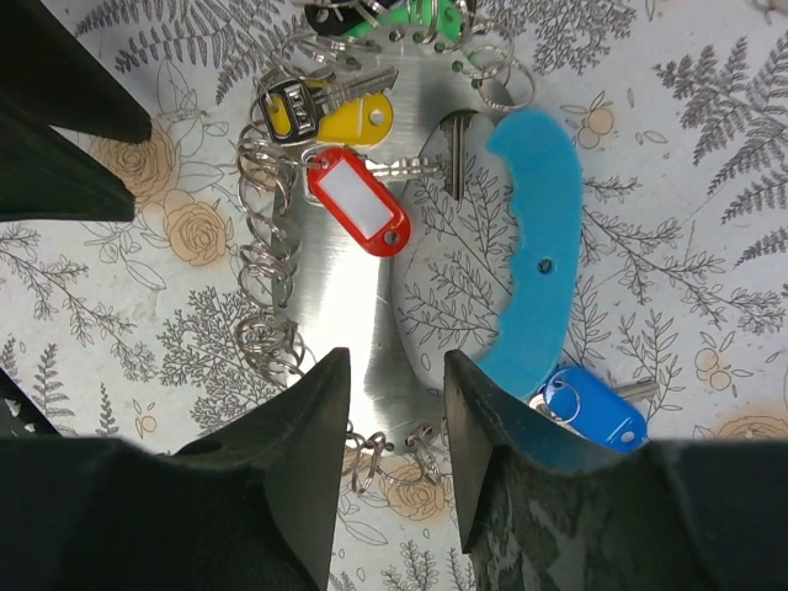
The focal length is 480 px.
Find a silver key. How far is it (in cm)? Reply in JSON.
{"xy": [456, 123], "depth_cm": 19.0}
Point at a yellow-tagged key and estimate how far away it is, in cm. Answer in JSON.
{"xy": [362, 122], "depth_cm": 18.2}
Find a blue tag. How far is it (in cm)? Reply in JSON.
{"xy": [579, 397], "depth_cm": 19.3}
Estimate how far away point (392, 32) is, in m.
0.187
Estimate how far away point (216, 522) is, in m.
0.051
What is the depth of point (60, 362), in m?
0.217
